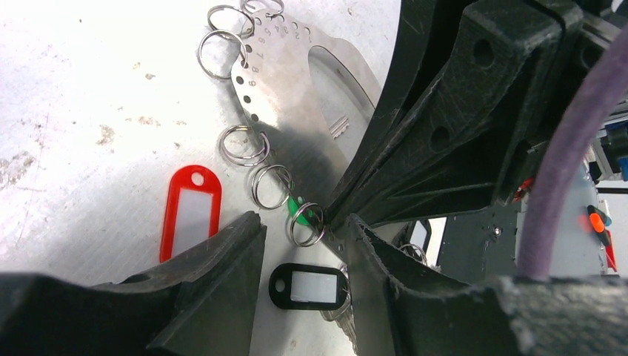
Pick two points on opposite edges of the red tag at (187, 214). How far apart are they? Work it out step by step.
Real size: about 2.2 cm
Endpoints: (165, 212), (219, 218)
Apparent size = sqrt((219 - 165)^2 + (218 - 212)^2) = 54 px
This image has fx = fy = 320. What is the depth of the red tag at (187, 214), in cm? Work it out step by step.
Depth = focal length * real size / apparent size = 320 * 2.2 / 54 = 13.0 cm
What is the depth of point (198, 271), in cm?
7.9
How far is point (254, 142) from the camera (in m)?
0.164
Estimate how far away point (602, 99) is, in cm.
7.3
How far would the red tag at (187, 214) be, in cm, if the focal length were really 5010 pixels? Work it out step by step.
Depth = focal length * real size / apparent size = 5010 * 2.2 / 54 = 204.1 cm
